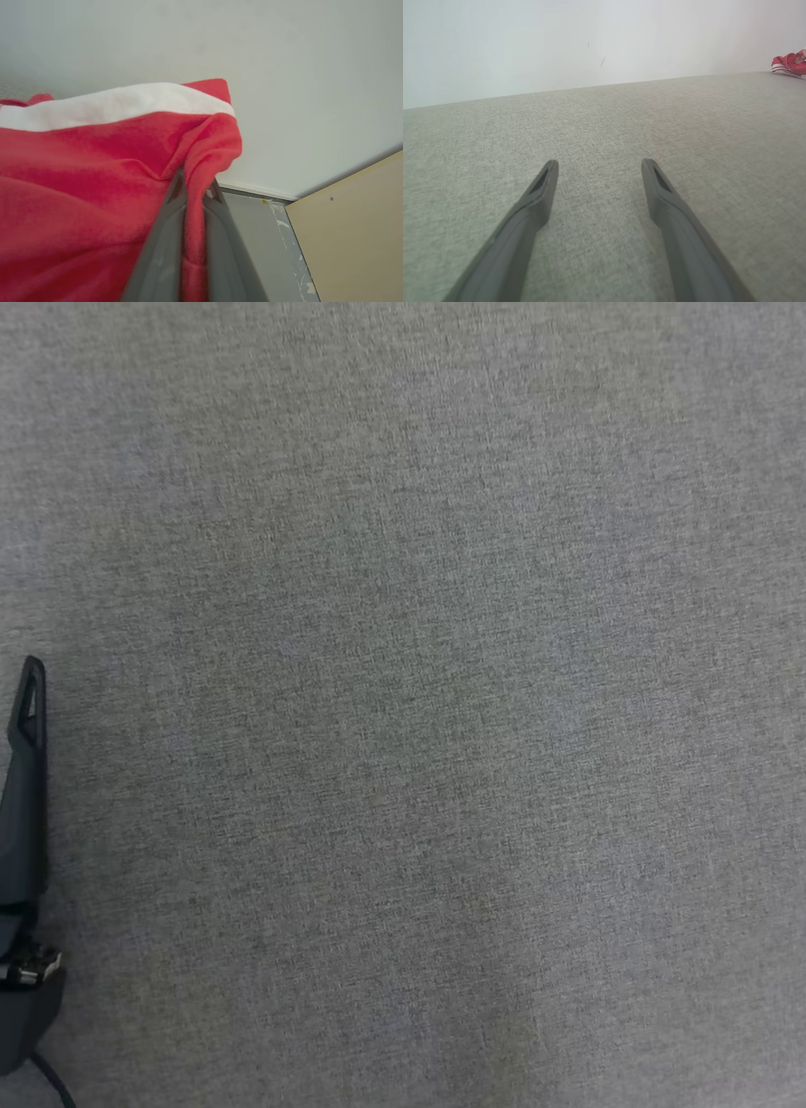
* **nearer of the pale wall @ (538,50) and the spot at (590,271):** The spot at (590,271)
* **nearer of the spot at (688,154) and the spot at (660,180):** The spot at (660,180)
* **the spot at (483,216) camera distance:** 11.7 cm
